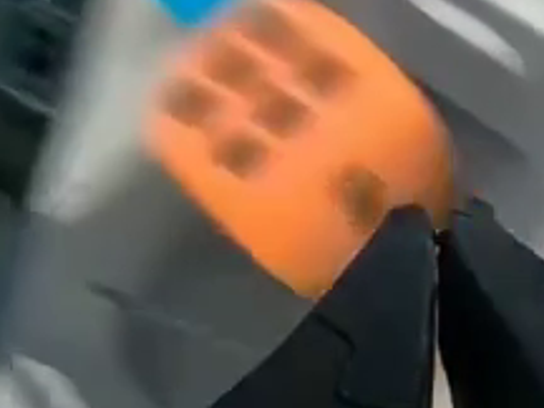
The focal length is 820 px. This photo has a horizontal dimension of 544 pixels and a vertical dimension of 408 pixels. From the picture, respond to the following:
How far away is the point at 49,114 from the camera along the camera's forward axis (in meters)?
0.421

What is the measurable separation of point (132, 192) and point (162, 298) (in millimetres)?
59

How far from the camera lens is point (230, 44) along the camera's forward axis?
286 mm

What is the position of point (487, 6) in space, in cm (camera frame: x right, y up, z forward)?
(9.8, 9.0, 35.6)

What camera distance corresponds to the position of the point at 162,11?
43.0 centimetres

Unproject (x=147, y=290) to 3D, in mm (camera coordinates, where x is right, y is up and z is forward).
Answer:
(-52, -36, 366)

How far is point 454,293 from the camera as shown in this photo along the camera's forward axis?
9.1cm

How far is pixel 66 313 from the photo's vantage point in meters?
0.379

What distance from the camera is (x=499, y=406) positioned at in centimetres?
7.7

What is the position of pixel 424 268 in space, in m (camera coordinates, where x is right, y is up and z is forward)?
(0.016, -0.007, 0.086)

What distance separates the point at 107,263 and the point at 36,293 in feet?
0.119

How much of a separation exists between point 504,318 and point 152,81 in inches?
14.06

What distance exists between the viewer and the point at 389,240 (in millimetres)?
93

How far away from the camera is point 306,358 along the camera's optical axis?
6.8 cm

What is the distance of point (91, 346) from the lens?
0.367 m
